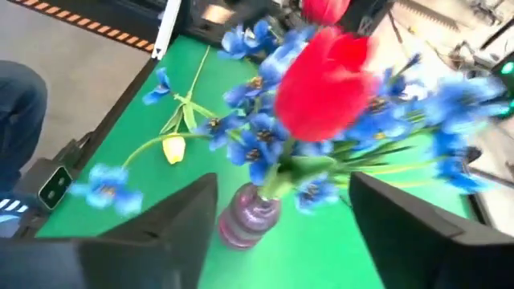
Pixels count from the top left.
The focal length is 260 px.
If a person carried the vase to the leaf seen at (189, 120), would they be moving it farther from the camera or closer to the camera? Farther
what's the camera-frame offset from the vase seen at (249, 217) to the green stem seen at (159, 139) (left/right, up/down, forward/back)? Left by 148 millimetres; up by 91 millimetres; forward by 126 millimetres
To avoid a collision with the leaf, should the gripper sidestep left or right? Right
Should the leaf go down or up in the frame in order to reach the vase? Down
